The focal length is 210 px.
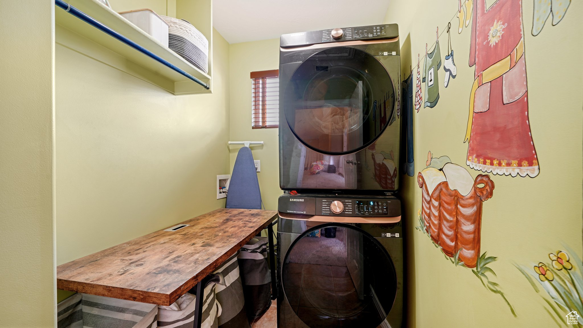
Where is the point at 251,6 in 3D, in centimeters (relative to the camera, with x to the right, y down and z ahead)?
(-34, -135, 176)

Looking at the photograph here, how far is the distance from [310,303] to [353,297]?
9.2 inches

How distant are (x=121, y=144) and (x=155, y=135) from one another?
0.24 m

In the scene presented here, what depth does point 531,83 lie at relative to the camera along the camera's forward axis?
0.45 meters

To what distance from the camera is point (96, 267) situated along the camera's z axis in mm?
833

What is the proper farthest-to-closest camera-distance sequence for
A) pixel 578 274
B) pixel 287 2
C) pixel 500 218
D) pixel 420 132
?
1. pixel 287 2
2. pixel 420 132
3. pixel 500 218
4. pixel 578 274

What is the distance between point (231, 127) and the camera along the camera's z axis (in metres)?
2.39

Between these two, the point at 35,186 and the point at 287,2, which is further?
the point at 287,2

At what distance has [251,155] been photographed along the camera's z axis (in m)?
2.14

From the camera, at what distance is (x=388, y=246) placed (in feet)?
3.54

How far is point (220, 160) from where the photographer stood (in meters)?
2.18

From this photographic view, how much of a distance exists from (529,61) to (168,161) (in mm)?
1746

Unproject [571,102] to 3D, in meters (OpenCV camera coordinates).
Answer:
(0.51, -0.11, 0.37)

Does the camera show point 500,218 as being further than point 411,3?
No

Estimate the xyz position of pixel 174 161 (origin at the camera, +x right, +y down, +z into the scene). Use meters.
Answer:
(-0.87, -0.02, 1.53)

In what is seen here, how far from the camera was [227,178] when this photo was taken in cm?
227

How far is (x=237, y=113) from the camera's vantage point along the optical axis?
7.79 ft

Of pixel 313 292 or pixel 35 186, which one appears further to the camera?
pixel 313 292

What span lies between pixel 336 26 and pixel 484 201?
6.92 ft

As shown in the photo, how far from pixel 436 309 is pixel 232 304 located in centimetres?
114

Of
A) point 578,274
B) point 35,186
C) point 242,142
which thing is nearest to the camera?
point 578,274

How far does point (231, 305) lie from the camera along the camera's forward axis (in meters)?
1.33

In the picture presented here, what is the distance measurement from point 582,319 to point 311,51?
1313 millimetres
